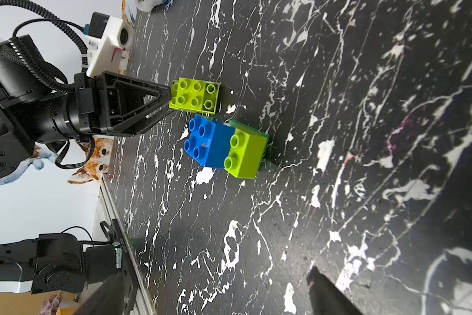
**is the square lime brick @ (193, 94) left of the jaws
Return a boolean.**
true

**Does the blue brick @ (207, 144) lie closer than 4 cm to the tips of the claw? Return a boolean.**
false

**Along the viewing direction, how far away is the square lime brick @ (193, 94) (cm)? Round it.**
roughly 27 cm

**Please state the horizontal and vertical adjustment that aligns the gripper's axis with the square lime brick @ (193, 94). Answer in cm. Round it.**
3 cm left; 2 cm up

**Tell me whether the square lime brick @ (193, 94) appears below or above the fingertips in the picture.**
above

